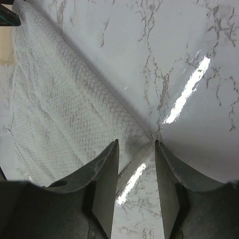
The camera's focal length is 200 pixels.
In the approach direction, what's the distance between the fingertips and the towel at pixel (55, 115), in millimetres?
Around 74 millimetres

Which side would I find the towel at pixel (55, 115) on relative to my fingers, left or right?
Left

